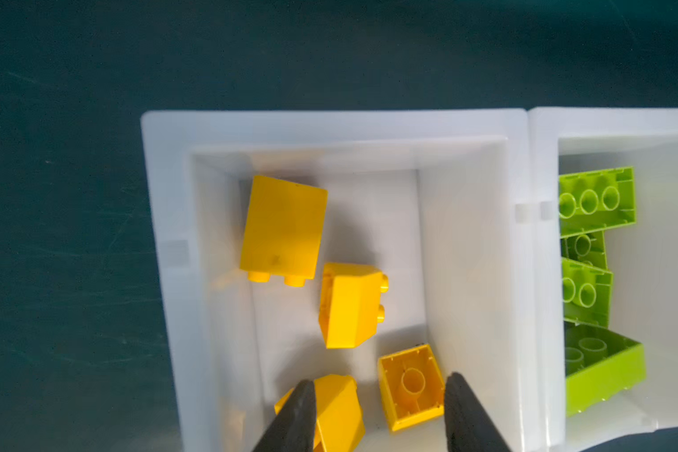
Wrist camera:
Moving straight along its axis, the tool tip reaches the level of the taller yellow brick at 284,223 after 50 millimeters.
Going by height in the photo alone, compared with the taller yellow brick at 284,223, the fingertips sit lower.
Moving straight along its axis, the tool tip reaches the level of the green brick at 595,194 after 85 millimeters.
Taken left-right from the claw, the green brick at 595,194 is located 119 millimeters to the right.
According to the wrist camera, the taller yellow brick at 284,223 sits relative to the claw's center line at 22 millimeters up.
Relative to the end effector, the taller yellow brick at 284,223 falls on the left.
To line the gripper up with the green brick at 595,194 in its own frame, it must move 19 millimeters up.
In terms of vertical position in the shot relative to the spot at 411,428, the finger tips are further up.
